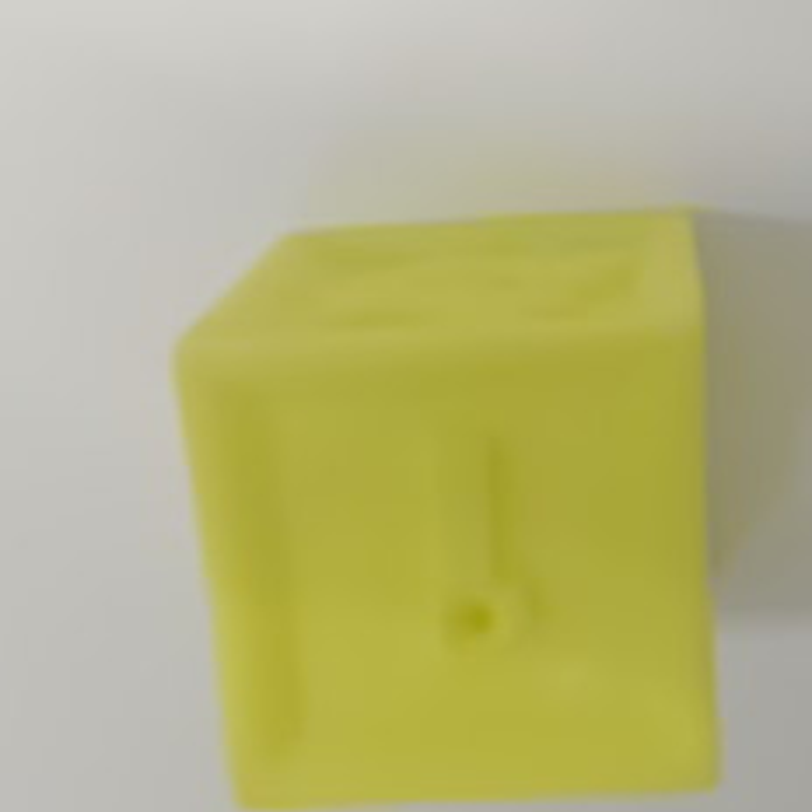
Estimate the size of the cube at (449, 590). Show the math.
Physical size ≈ 7.1 cm
Endpoints: (434, 225), (458, 798)
Size in the image = √((458 − 434)² + (798 − 225)²) = 574 px
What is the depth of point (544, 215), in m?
0.228
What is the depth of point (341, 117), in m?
0.225
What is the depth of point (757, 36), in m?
0.221
